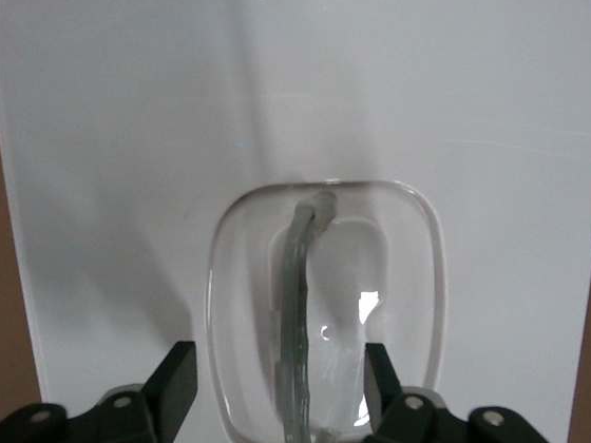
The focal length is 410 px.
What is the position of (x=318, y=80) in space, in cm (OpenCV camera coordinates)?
(0.9, -5.8, 16.8)

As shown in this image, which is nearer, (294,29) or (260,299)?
(294,29)

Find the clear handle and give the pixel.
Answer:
(293, 310)

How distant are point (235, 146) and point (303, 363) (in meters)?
0.099

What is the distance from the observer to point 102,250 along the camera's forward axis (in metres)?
0.170

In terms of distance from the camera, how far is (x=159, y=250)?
0.569 feet

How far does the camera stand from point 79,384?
0.183m

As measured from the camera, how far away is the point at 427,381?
0.206m

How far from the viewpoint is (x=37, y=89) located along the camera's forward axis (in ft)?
0.514

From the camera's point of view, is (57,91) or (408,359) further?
(408,359)

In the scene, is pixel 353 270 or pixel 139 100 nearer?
pixel 139 100

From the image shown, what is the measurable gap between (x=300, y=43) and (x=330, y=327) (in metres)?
0.127

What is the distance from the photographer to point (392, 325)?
0.196 metres

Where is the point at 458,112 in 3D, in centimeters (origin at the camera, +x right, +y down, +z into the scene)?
(7.1, -4.8, 17.6)

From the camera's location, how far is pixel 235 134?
16.6 centimetres

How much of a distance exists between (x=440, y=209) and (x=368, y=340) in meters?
0.071

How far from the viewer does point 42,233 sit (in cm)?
16.7

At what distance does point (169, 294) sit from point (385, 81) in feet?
0.427
